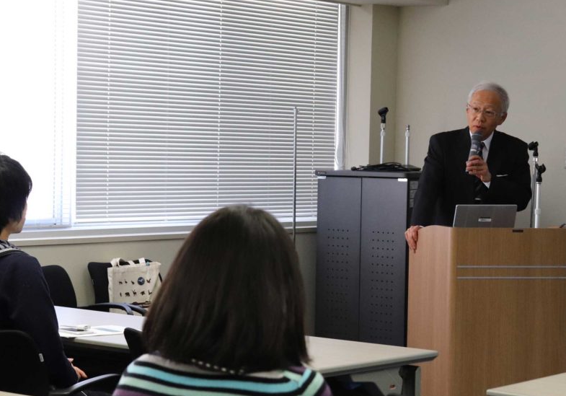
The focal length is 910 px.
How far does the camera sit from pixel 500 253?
14.3 ft

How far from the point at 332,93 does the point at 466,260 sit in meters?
2.82

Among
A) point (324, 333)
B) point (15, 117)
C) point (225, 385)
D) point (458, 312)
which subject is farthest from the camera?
point (324, 333)

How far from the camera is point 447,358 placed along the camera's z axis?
14.2ft

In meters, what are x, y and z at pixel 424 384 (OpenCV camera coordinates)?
(0.70, 0.93, 4.48)

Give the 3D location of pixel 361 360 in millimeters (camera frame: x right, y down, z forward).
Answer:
(267, 552, 3069)

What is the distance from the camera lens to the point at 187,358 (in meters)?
1.37

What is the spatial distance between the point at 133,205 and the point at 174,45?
1.10 meters

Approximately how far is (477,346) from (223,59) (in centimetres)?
287

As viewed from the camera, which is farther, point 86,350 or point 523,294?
point 523,294

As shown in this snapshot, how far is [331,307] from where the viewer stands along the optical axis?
6.21 meters

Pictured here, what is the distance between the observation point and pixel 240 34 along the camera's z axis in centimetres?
633

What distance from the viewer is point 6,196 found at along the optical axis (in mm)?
2973

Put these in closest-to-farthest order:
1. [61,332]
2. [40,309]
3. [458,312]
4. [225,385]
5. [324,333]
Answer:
[225,385]
[40,309]
[61,332]
[458,312]
[324,333]

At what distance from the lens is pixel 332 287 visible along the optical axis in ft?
20.3

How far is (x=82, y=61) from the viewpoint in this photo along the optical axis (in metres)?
5.55

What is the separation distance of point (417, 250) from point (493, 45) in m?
2.25

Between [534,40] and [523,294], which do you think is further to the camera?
[534,40]

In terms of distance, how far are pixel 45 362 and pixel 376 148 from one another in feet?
14.0

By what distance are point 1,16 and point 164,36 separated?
111cm

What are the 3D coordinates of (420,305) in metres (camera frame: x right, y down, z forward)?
(0.70, 0.55, 4.61)

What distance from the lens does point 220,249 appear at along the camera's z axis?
1.38 metres

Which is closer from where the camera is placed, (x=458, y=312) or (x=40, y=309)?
(x=40, y=309)
